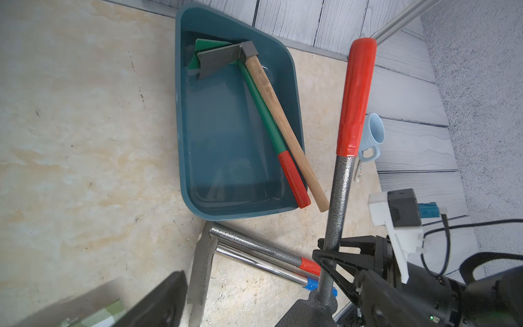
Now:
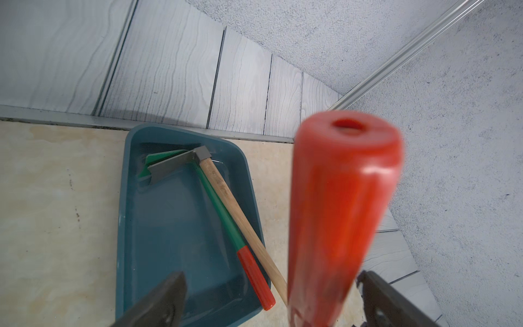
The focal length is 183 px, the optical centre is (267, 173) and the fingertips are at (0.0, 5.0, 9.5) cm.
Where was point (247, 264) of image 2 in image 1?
[287, 167]
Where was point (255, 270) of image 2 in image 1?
[294, 173]
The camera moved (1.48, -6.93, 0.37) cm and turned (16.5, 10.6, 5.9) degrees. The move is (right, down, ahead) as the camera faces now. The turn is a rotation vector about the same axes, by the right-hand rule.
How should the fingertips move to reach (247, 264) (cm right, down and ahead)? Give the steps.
In image 1: (287, 167)
Lens distortion: small, but non-square pixels can throw off triangulation
Depth ≈ 33.9 cm
Right of the camera ≈ -3.7 cm
Down from the camera ≈ 15.7 cm
Offset = (right, down, depth) − fingertips = (-3.7, 15.7, 33.9) − (0.0, 5.0, 9.5) = (-3.7, 10.7, 24.4) cm
Between the fingers? no
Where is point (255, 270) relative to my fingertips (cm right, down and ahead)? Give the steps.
In image 1: (294, 173)
Lens distortion: small, but non-square pixels can throw off triangulation
Depth ≈ 33.8 cm
Right of the camera ≈ -2.4 cm
Down from the camera ≈ 16.7 cm
Offset = (right, down, depth) − fingertips = (-2.4, 16.7, 33.8) − (0.0, 5.0, 9.5) = (-2.4, 11.7, 24.3) cm
Between the fingers? no
